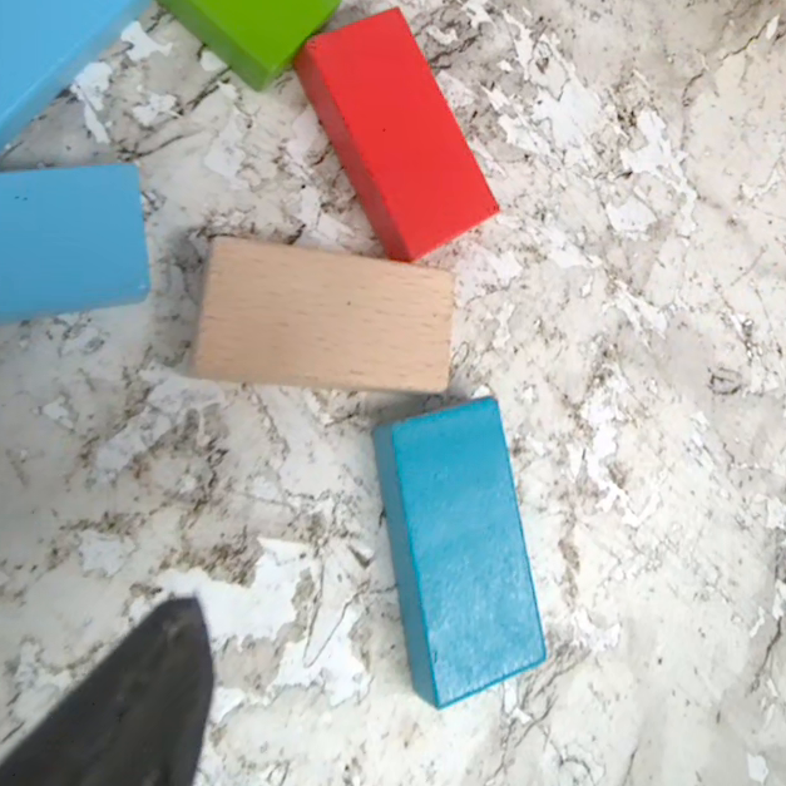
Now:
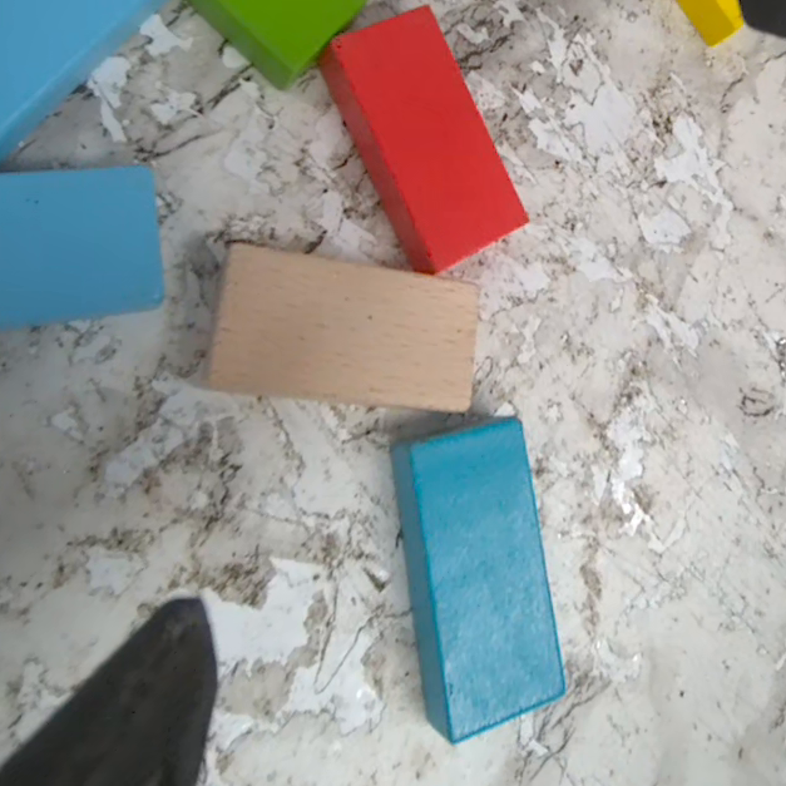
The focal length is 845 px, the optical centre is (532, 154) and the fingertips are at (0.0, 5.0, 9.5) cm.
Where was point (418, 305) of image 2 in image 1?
[395, 291]
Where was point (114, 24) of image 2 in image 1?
[96, 31]
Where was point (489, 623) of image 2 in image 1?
[470, 593]
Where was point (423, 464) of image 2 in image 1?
[403, 443]
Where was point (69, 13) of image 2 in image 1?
[52, 20]
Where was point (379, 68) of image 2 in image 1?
[352, 68]
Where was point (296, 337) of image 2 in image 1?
[278, 324]
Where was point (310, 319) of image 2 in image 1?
[291, 306]
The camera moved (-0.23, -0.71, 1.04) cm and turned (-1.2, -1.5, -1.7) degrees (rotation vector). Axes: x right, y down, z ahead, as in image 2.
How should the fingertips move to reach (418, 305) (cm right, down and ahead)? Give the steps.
Match in image 1: (395, 291)
Lens distortion: small
Corrected for the turn = (395, 291) rotated by (1.2, 1.5, 1.7) degrees = (414, 269)
Shift in y = 269 − 305 = -36 px
Pixels from centre = 269 − 154 = 115 px
Depth = (focal length × move down − pixels from centre × move ahead) ÷ shift = (845 × (-0.71) − 115 × 1.04) ÷ (-36) = (-599.95 − 119.6) ÷ (-36) = -719.55 ÷ (-36) = 20.0 cm
Right of the camera ≈ -2.7 cm
Down from the camera ≈ 3.4 cm
From the fingertips = (right, down, depth) − fingertips = (-2.7, 3.4, 20.0) − (0.0, 5.0, 9.5) = (-2.7, -1.6, 10.5) cm
Between the fingers? no
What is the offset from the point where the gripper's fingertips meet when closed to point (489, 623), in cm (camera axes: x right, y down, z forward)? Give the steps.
Match in image 1: (470, 593)
Lens distortion: small
Corrected for the turn = (470, 593) rotated by (1.2, 1.5, 1.7) degrees = (480, 568)
Shift in y = 568 − 623 = -55 px
Pixels from centre = 568 − 154 = 414 px
Depth = (focal length × move down − pixels from centre × move ahead) ÷ shift = (845 × (-0.71) − 414 × 1.04) ÷ (-55) = (-599.95 − 430.56) ÷ (-55) = -1030.51 ÷ (-55) = 18.7 cm
Right of the camera ≈ -1.0 cm
Down from the camera ≈ 9.7 cm
From the fingertips = (right, down, depth) − fingertips = (-1.0, 9.7, 18.7) − (0.0, 5.0, 9.5) = (-1.0, 4.7, 9.2) cm
Between the fingers? no
